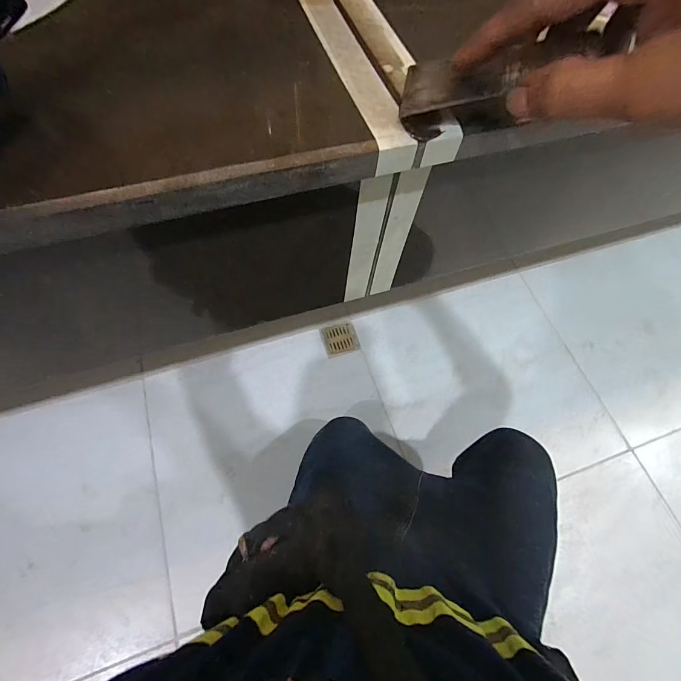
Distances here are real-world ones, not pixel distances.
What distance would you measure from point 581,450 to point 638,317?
1.585ft

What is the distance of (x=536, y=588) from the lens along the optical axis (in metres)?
0.494

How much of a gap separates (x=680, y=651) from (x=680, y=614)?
2.83 inches

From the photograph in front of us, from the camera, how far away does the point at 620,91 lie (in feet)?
0.452

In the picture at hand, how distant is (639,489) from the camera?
0.907 metres

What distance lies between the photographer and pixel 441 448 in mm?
915

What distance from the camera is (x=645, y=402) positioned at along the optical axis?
1.025 metres

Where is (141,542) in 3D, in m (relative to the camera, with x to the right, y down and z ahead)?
(-0.465, 0.473, 0.811)

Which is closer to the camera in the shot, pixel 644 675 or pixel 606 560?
pixel 644 675

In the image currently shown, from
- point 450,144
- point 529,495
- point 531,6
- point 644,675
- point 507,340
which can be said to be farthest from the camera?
point 507,340

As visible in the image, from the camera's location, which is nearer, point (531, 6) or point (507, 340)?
point (531, 6)

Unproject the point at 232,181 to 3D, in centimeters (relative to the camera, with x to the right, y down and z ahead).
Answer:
(-5.8, -8.5, 18.6)

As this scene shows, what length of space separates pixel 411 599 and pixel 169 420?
0.755 m

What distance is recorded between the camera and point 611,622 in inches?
30.00

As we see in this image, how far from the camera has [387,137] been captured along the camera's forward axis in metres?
0.200

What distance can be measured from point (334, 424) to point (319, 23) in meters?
0.705

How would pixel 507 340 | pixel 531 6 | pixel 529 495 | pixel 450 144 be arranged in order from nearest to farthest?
pixel 531 6
pixel 450 144
pixel 529 495
pixel 507 340

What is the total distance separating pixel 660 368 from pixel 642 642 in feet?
2.314

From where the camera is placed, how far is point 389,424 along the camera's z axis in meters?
0.939

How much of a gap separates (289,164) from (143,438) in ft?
3.025

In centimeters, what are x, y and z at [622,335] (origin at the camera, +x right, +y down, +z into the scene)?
(88.2, -1.4, 108.5)

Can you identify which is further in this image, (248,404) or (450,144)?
(248,404)

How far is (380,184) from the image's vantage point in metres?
0.247
